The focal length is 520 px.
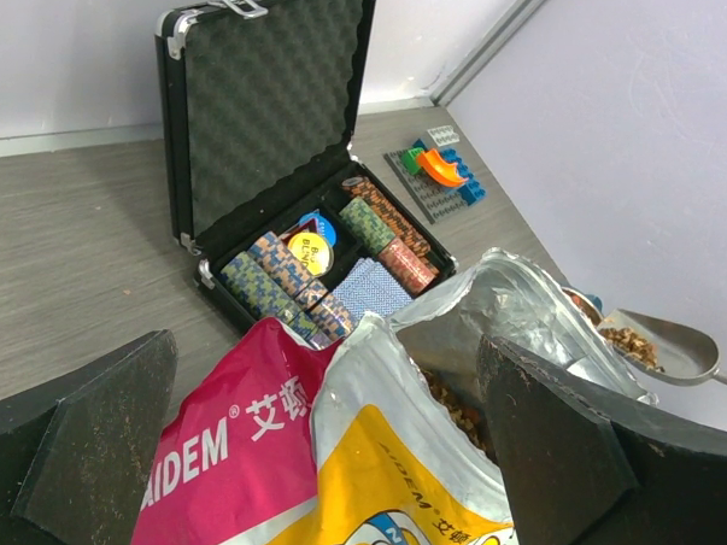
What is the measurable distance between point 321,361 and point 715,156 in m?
0.756

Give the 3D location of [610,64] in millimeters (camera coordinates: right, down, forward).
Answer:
(378, -319, 819)

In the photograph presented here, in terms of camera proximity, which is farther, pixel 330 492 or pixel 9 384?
pixel 9 384

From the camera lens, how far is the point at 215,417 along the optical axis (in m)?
0.296

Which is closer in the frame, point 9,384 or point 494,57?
point 9,384

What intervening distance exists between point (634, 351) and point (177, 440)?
23.07 inches

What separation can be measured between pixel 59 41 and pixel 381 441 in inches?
16.95

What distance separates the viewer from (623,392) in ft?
1.098

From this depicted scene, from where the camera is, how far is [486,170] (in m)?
0.952

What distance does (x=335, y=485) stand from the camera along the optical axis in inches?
9.36

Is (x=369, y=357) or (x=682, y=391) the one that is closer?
(x=369, y=357)

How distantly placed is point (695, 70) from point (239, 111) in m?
0.662

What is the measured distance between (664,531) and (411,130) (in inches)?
33.61

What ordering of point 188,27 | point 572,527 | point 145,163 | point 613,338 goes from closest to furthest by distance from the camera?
point 572,527 < point 188,27 < point 145,163 < point 613,338

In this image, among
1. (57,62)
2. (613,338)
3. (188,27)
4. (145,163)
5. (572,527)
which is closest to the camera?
(572,527)

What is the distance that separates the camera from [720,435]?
7.8 centimetres

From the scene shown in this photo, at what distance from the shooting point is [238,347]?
11.35 inches

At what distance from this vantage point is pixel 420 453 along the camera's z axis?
207mm

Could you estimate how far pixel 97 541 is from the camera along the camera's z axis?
97 millimetres

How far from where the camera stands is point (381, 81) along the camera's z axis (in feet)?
2.723

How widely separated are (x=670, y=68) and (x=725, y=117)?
10.2 cm

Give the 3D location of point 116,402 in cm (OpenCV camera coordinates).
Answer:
(-5.2, 2.7, 10.5)

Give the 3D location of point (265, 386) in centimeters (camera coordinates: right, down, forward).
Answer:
(-5.5, 6.3, 28.6)
